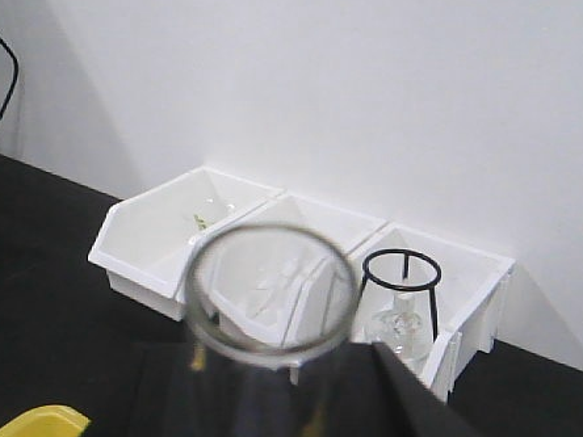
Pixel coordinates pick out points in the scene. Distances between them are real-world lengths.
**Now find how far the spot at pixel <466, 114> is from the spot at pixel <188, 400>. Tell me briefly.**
Approximately 66.9 centimetres.

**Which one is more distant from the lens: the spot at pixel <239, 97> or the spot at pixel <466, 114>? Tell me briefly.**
My answer is the spot at pixel <239, 97>.

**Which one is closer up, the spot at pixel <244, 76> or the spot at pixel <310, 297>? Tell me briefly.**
Pretty sure it's the spot at pixel <310, 297>.

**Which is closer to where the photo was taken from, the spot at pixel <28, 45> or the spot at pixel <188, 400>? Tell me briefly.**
Going with the spot at pixel <188, 400>.

